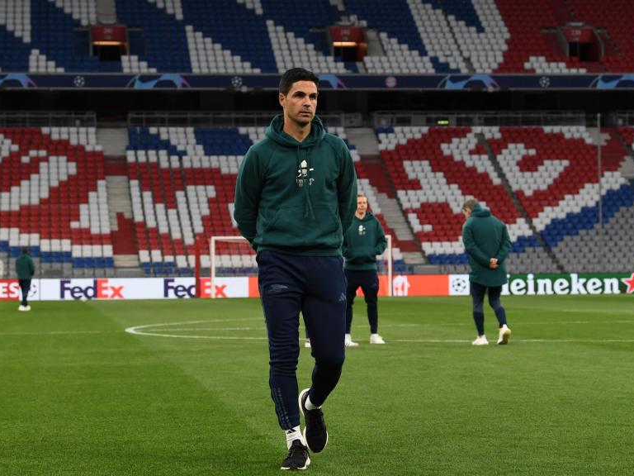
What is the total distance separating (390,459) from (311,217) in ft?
5.46

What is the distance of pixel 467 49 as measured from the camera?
56.1 metres

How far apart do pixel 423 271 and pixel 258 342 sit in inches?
1073

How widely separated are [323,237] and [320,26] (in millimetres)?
51493

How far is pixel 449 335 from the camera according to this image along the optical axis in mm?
19348

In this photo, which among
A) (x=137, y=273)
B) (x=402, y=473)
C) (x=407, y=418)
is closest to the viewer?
(x=402, y=473)

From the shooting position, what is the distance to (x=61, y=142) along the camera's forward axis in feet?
171

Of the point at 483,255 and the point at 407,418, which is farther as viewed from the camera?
the point at 483,255

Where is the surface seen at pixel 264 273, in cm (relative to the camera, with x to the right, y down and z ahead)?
(-34, 23, 704)

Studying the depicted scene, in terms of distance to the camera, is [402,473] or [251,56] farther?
[251,56]

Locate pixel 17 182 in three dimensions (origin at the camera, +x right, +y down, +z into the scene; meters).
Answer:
(-13.56, -2.53, 49.26)

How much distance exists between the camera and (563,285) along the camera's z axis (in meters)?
43.8

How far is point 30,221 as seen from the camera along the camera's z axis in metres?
46.9

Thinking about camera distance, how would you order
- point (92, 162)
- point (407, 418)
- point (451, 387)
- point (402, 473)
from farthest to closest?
point (92, 162) → point (451, 387) → point (407, 418) → point (402, 473)

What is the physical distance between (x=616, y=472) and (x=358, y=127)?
166 ft

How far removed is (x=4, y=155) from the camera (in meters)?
50.9

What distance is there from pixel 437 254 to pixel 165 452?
40.4 metres

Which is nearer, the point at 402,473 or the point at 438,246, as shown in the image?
the point at 402,473

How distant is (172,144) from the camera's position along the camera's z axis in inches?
2097

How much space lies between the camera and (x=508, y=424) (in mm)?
8635

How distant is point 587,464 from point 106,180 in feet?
149

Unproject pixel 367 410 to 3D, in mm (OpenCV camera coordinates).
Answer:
(445, 1510, 9616)

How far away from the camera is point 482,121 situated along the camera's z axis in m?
56.6
